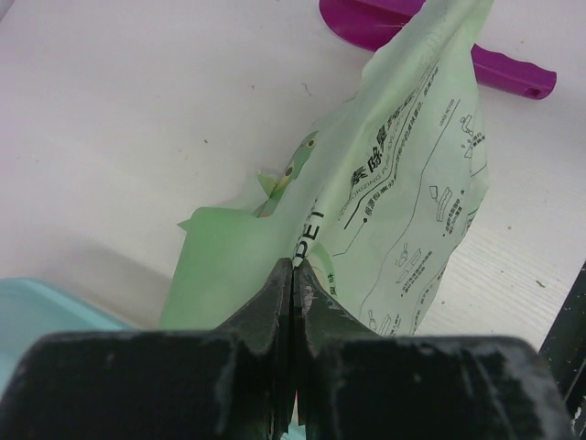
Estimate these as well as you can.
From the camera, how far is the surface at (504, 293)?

About 32.0 cm.

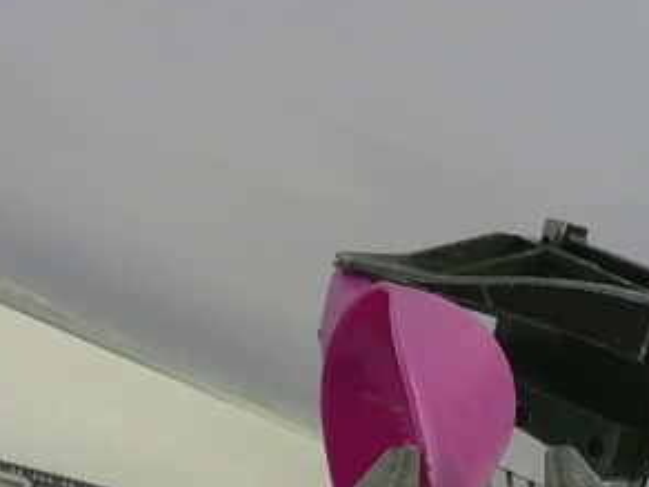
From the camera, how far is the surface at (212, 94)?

About 74.0 cm.

